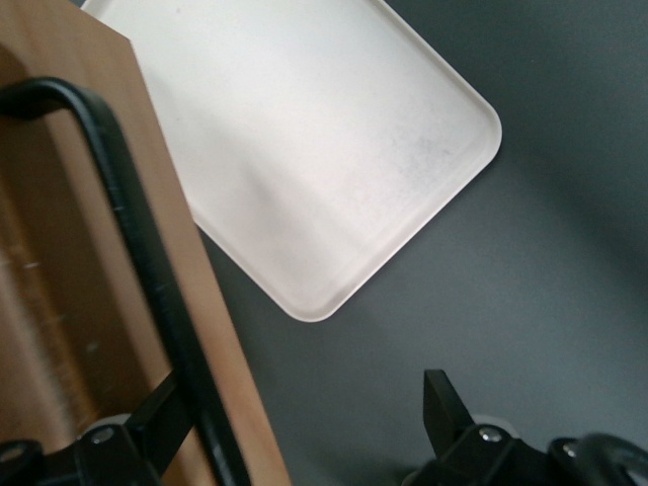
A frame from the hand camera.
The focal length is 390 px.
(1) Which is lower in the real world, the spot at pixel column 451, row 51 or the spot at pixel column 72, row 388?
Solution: spot at pixel column 451, row 51
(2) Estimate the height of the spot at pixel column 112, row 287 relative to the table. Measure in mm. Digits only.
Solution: 232
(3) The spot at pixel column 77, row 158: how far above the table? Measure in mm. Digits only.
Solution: 235
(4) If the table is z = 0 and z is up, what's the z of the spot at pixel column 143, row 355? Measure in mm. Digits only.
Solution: 233
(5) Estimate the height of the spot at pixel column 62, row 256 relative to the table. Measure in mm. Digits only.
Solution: 233
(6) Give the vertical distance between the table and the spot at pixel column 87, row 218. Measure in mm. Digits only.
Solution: 233
